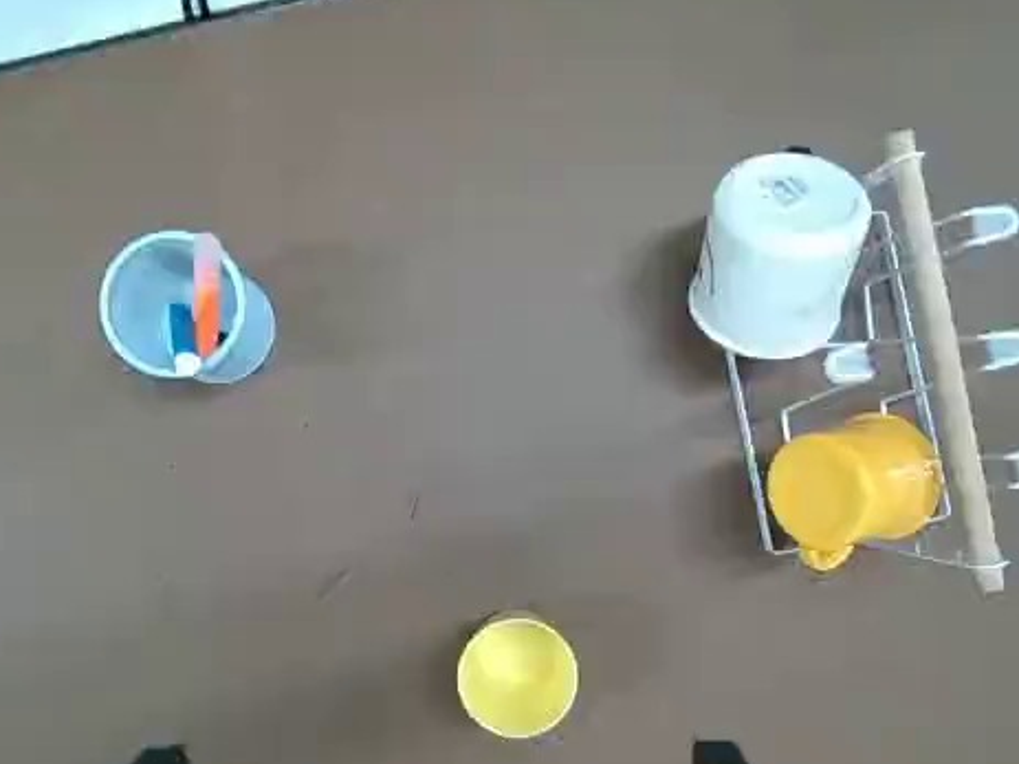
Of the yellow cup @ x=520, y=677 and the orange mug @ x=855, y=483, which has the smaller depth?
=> the orange mug
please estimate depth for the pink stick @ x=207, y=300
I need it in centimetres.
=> roughly 53.1 cm
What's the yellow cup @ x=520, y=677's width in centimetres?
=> roughly 7.8 cm
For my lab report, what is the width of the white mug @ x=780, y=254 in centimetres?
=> roughly 8.6 cm
